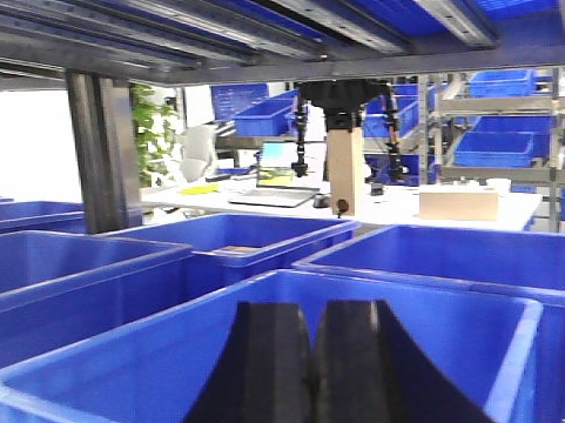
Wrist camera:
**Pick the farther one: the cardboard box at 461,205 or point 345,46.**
the cardboard box at 461,205

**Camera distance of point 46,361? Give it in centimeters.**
42.6 cm

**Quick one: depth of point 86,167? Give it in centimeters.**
116.4 cm

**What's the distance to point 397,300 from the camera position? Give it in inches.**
26.6 in

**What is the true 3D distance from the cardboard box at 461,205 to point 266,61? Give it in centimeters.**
83.1 cm

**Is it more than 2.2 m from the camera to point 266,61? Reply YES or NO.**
NO

